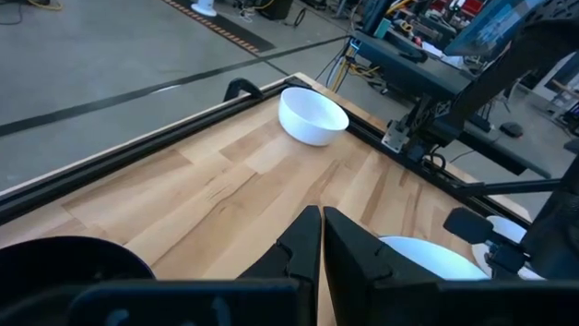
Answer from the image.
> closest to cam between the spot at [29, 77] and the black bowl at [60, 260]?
The closer one is the black bowl at [60, 260].
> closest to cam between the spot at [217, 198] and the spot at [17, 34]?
The closer one is the spot at [217, 198].
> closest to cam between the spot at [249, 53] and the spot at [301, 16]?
The closer one is the spot at [249, 53].
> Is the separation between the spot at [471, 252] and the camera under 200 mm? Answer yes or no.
No.
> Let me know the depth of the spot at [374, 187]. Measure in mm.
The spot at [374, 187] sits about 607 mm away.
